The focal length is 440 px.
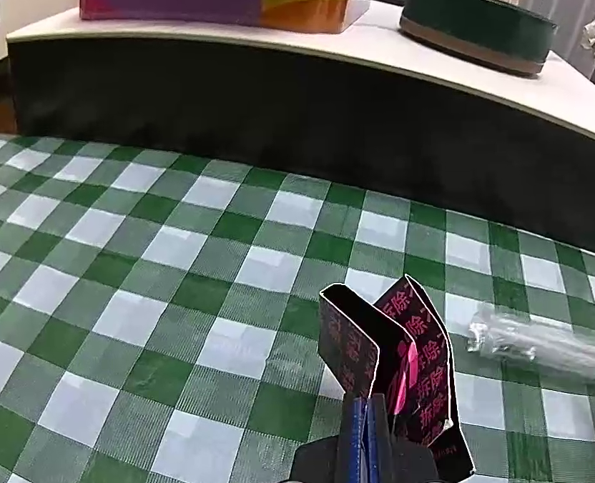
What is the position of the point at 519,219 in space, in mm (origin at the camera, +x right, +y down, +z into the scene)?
(169, -20, 308)

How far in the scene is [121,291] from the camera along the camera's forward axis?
0.228 meters

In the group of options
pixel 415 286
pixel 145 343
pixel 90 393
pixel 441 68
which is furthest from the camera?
pixel 441 68

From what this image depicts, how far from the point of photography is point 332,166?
1.053 feet

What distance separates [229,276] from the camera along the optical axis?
24.5cm

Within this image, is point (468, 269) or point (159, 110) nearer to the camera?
point (468, 269)

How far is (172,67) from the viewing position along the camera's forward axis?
301 mm

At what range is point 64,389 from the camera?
177 mm

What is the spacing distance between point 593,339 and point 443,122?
0.583ft

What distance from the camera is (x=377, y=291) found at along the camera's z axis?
0.808 feet

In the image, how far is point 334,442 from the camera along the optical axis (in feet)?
0.308

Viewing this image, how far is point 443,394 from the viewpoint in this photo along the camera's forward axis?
0.123 m

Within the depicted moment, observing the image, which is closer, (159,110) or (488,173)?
(488,173)

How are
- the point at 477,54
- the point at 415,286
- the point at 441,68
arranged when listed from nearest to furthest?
the point at 415,286
the point at 441,68
the point at 477,54

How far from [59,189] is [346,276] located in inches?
8.66

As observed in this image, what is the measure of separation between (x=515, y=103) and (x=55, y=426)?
0.321 metres

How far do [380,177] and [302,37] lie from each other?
11.9 cm

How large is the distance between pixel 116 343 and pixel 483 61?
1.098ft

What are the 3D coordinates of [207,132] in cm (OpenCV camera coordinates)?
(-7.1, -8.4, 32.8)

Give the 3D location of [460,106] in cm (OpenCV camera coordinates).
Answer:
(10.5, -9.3, 27.1)

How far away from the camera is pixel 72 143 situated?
347mm

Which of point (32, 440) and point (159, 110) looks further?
point (159, 110)

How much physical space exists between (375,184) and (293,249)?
9.3 centimetres
